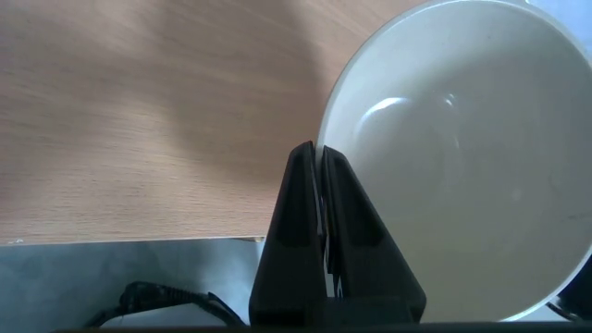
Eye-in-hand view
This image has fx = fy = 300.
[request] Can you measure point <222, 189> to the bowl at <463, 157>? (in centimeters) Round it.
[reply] 15 cm
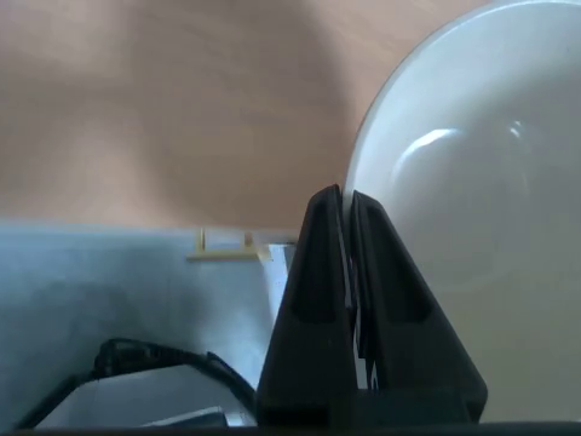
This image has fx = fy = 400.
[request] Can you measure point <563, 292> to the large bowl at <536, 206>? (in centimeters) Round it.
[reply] 4 cm
